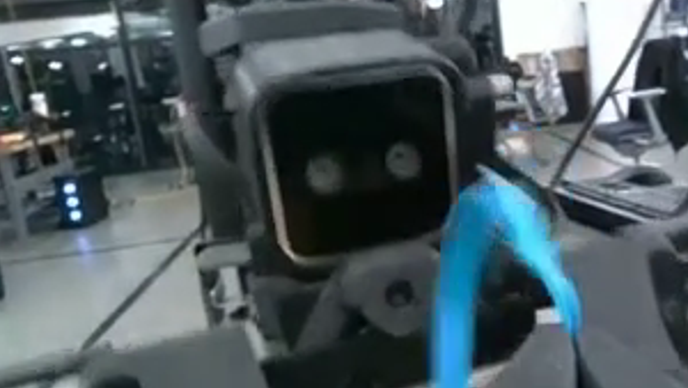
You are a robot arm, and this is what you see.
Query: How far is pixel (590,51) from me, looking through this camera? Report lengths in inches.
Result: Somewhere near 209.8 inches.
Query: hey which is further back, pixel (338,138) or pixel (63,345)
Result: Pixel (63,345) is farther.
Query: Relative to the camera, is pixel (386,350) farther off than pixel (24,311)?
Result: nope
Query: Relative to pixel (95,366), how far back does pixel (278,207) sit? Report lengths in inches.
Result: Depth difference is 1.4 inches.
